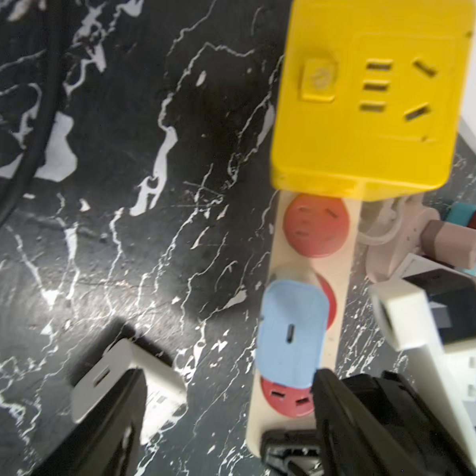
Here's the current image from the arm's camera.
A laser rangefinder at the camera fires one pulse that strikes both the beige power strip and the yellow cube adapter. Does the reflection off the beige power strip come back later? Format: JSON
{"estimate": "yes"}
Which word, right or left, makes 'the beige power strip is not to the ___ of the gripper' true from the camera's view? Format: JSON
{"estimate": "left"}
Switching sharp focus from the yellow cube adapter to the beige power strip, should the focus distance move farther or nearer? Format: JSON
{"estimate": "farther"}
To keep the beige power strip in view, which half of the photo should you cover, the right or left? Format: JSON
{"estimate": "left"}
